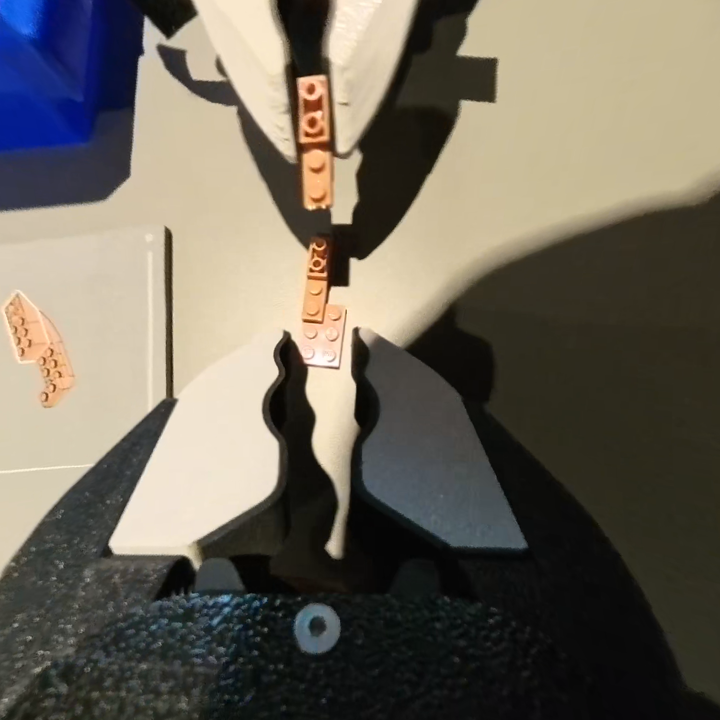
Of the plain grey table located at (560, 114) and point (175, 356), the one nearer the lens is point (175, 356).
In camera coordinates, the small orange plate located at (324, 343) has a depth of 14.6 centimetres.
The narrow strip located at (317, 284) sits 14.6 centimetres from the camera.
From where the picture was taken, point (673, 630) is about 13.0 centimetres away.
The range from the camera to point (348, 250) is 15.6 centimetres.
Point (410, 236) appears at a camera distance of 15.7 centimetres.
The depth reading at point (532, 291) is 15.3 centimetres.
